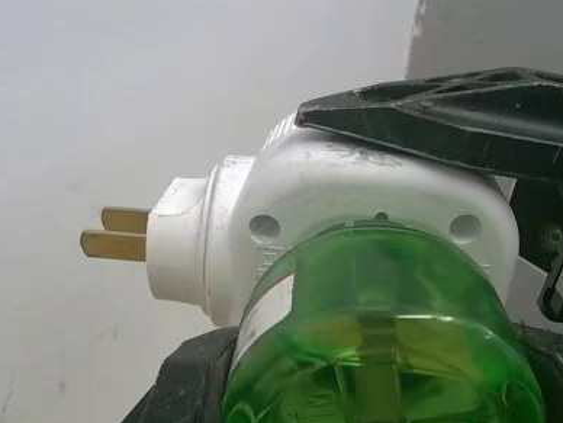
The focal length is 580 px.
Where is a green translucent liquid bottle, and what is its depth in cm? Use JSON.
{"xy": [383, 412], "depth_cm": 7.1}
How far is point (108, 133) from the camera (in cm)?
25.0
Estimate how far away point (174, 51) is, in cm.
28.1
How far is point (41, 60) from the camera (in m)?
0.213
